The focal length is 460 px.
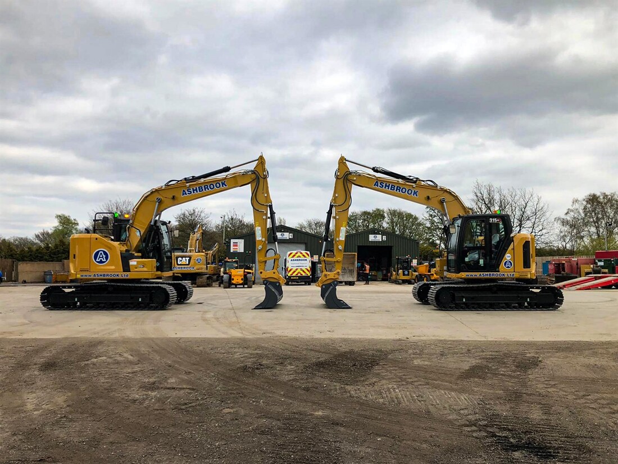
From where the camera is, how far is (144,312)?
14688 millimetres

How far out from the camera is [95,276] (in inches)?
608

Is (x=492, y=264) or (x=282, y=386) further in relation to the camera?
(x=492, y=264)

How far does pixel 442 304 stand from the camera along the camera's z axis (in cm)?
1518

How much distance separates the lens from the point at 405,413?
5.12m

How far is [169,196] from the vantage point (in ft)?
54.2

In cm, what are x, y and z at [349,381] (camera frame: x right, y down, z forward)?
(56, 207, 638)

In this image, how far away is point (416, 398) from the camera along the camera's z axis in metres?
5.64

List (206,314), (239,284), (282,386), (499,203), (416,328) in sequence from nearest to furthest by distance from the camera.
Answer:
(282,386), (416,328), (206,314), (239,284), (499,203)

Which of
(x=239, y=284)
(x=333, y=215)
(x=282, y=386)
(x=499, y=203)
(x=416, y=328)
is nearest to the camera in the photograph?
(x=282, y=386)

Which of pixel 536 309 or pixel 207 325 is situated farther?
pixel 536 309

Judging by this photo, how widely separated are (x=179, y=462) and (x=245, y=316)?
9.38 meters

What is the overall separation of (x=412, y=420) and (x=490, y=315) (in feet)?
32.8

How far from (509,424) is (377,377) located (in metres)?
2.09

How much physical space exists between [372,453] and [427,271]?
31.2 meters

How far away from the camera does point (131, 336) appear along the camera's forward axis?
9984 millimetres

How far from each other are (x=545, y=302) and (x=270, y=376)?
1212 cm

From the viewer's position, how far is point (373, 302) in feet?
60.0

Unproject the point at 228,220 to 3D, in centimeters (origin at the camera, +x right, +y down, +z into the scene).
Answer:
(-1198, -168, 6856)

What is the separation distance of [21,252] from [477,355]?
4529 cm

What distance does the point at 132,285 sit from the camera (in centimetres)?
1550

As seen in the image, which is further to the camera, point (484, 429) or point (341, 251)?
point (341, 251)

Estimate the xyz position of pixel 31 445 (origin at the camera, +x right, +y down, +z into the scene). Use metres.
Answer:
(-2.57, 1.98, 4.24)
